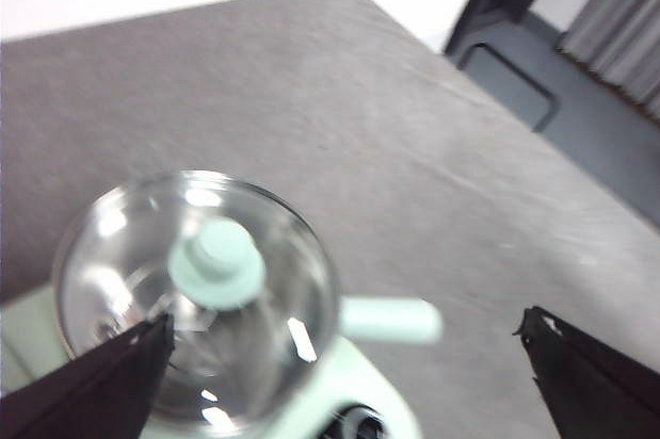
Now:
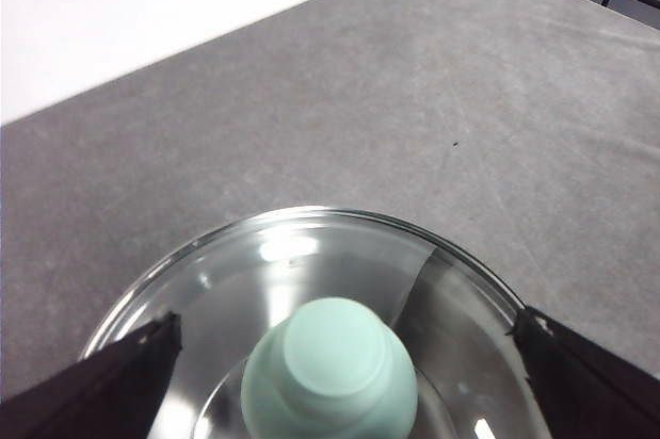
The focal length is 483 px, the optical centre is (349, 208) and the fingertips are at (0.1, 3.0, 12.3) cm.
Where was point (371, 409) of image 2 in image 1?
[240, 273]
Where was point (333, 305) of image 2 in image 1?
[229, 224]
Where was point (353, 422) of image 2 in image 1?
[230, 278]
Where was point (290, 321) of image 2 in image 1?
[206, 228]
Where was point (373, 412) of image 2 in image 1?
[241, 275]
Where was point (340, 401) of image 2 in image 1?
[228, 265]
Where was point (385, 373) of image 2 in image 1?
[250, 259]
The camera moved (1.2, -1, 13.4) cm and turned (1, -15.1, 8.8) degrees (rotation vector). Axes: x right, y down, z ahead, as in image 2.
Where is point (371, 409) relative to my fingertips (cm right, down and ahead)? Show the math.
In image 1: (240, 273)
Lens distortion: small
Without the rotation = (240, 273) rotated by (-1, 15.1, -8.8) degrees = (380, 286)
Disparity in y = 286 - 409 = -123 px
Pixels from centre = 286 - 208 = 78 px
Depth = (focal length * move down - pixels from centre * move ahead) / disparity = (483 * (-1) - 78 * 13.4) / (-123) = (-483 - 1045.2) / (-123) = -1528.2 / (-123) = 12.4 cm
Right of the camera = (x - centre x) * depth / focal length = (371 - 349) * 12.4 / 483 = 0.6 cm
Down from the camera = (y - centre y) * depth / focal length = (409 - 208) * 12.4 / 483 = 5.2 cm
Offset = (right, down, depth) - fingertips = (0.6, 5.2, 12.4) - (0.1, 3.0, 12.3) = (0.5, 2.2, 0.1) cm
Between the fingers? no
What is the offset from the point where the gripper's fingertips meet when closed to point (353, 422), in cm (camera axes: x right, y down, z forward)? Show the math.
In image 1: (230, 278)
Lens distortion: small
Without the rotation = (230, 278) rotated by (-1, 15.1, -8.8) degrees = (371, 292)
Disparity in y = 292 - 422 = -130 px
Pixels from centre = 292 - 208 = 84 px
Depth = (focal length * move down - pixels from centre * move ahead) / disparity = (483 * (-1) - 84 * 13.4) / (-130) = (-483 - 1125.6) / (-130) = -1608.6 / (-130) = 12.4 cm
Right of the camera = (x - centre x) * depth / focal length = (353 - 349) * 12.4 / 483 = 0.1 cm
Down from the camera = (y - centre y) * depth / focal length = (422 - 208) * 12.4 / 483 = 5.5 cm
Offset = (right, down, depth) - fingertips = (0.1, 5.5, 12.4) - (0.1, 3.0, 12.3) = (0.0, 2.5, 0.1) cm
Between the fingers? no
